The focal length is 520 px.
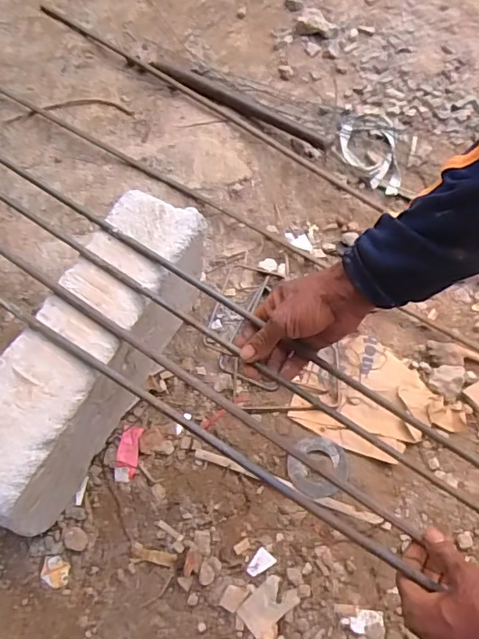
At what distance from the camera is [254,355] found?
1.673ft

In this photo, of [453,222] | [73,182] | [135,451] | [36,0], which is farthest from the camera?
[36,0]

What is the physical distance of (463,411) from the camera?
696mm

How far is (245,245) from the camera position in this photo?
80.6cm

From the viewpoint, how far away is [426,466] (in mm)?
677

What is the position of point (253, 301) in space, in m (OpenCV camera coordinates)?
(0.020, -0.026, 0.769)

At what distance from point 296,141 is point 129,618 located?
73.8 centimetres

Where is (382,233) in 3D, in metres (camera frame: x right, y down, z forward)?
(0.116, -0.070, 0.424)

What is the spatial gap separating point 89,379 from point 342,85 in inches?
28.20

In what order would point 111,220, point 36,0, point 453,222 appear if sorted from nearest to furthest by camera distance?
point 453,222, point 111,220, point 36,0

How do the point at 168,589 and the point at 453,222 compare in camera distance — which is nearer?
the point at 453,222

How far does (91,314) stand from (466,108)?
769mm

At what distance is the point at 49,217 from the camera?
0.820 metres

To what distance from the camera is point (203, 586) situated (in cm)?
61.1

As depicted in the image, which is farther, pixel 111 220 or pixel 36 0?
pixel 36 0

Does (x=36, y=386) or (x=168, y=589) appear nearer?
(x=36, y=386)

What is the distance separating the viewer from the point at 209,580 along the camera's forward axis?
0.614 meters

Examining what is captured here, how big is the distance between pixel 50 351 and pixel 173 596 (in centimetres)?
32.4

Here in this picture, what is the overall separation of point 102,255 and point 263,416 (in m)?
0.300

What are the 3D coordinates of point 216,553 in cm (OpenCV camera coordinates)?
(-2.8, 28.4, 62.9)

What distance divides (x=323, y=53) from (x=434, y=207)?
0.723m

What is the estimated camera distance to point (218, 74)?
922mm

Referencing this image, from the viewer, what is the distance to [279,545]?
2.082 feet
